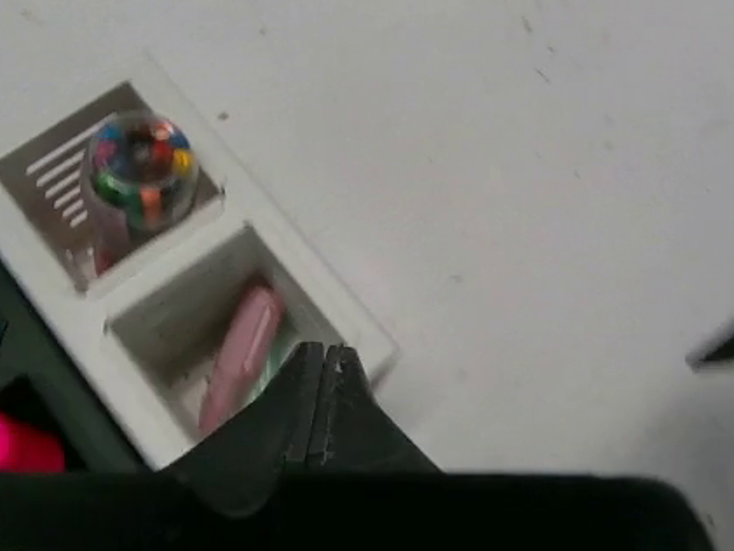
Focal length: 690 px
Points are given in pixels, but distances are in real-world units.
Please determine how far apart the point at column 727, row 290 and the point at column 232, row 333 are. 32.5 centimetres.
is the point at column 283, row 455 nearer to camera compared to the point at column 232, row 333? Yes.
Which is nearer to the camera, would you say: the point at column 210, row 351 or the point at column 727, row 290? The point at column 210, row 351.
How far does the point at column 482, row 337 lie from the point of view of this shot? 42.7 centimetres.
